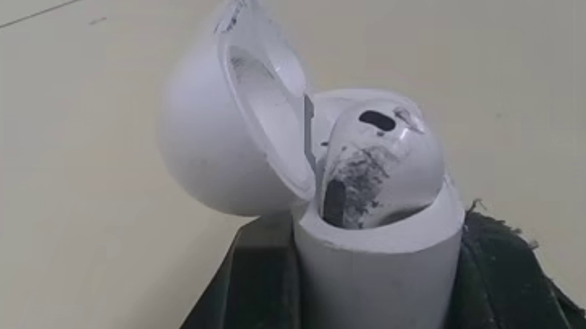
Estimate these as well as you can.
[request] Using a camera-centered coordinate system with x forward, y right, z up, where is the earbud, in inches?
[reply] (2.8, 0.3, 0.0)
[request] Where is the lid located with respect to the camera? Answer as x, y, z in inches, with axes x forward, y right, z up.
[reply] (2.7, -0.3, 0.3)
